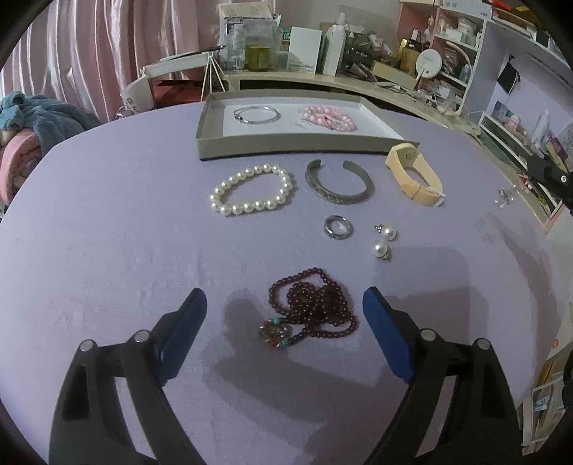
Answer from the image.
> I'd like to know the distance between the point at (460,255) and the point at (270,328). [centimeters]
About 19.5 centimeters
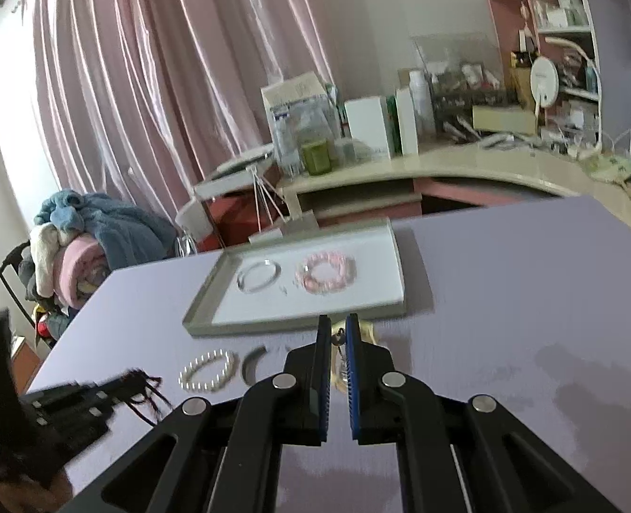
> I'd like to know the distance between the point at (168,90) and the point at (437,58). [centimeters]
About 104.7 centimeters
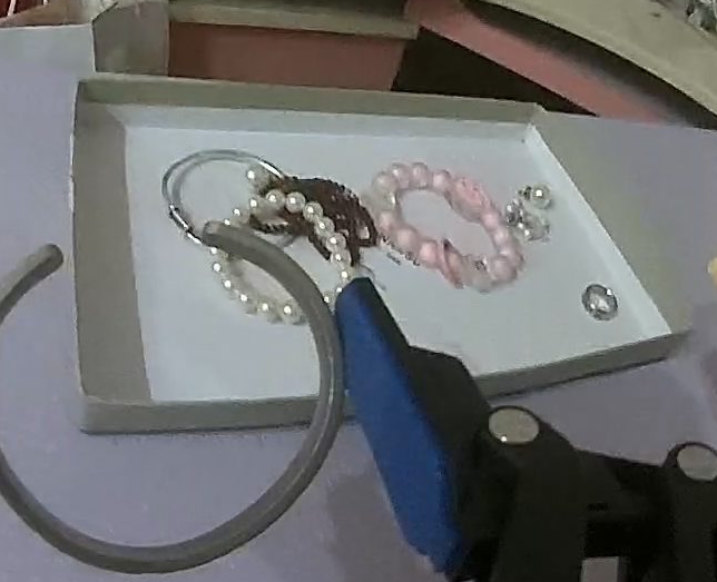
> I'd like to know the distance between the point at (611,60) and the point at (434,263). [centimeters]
About 58.5 centimeters
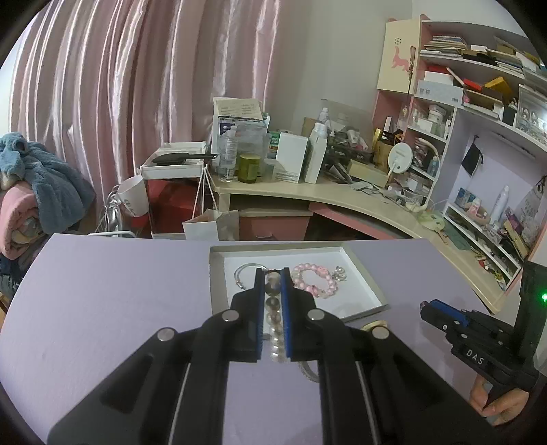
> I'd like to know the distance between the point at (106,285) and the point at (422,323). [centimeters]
About 60.3 centimeters
